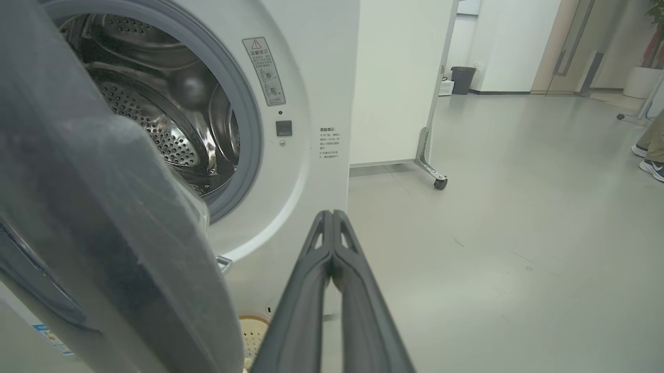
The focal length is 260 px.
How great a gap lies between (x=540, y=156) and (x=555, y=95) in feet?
8.528

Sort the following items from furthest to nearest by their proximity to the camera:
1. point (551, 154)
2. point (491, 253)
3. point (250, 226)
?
point (551, 154)
point (491, 253)
point (250, 226)

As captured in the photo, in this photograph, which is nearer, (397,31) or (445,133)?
(397,31)

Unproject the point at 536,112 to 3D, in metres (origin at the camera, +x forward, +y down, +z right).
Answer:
(2.439, -0.665, 2.021)

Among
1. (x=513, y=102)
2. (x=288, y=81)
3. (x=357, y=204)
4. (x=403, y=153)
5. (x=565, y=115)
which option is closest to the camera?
(x=288, y=81)

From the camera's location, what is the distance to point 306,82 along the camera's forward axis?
309 millimetres

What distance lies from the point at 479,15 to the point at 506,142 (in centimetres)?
232.7

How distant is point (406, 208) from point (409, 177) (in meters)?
0.261

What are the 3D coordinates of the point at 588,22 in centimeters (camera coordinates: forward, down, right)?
(281.6, -186.8, 305.6)

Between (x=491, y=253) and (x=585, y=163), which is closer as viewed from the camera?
(x=491, y=253)

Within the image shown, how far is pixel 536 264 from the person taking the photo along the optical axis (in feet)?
2.477

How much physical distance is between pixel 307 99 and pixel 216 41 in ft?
0.394

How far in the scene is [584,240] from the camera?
0.847m

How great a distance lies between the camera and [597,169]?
1341mm

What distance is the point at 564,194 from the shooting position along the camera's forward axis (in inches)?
43.71

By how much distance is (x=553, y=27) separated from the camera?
2.802 metres

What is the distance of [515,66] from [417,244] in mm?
3326

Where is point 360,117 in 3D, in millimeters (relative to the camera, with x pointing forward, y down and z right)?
(1054, -256, 127)

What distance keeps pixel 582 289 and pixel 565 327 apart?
0.561ft

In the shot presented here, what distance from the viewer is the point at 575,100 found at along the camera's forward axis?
3022 mm

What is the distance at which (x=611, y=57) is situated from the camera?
303.2 cm

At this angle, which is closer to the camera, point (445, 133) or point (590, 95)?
point (445, 133)

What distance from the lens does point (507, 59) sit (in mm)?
2956
